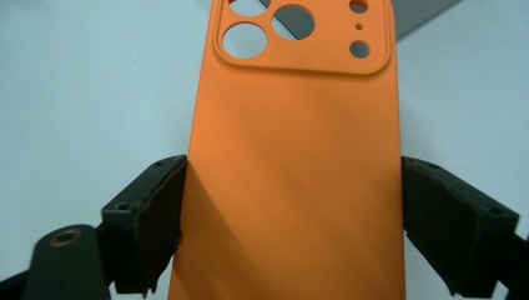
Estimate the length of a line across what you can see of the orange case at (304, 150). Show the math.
Real size ≈ 6.4 cm
Edge pixels: (190, 150), (399, 150)
Size in pixels = 399 - 190 = 209 px
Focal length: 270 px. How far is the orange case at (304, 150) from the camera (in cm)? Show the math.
Depth = focal length · real size / size in pixels = 270 · 6.4 / 209 = 8.3 cm
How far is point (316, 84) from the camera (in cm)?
8.6
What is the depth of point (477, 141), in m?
0.166
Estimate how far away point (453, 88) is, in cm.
17.9
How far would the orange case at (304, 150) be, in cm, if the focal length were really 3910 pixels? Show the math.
Depth = focal length · real size / size in pixels = 3910 · 6.4 / 209 = 119.7 cm
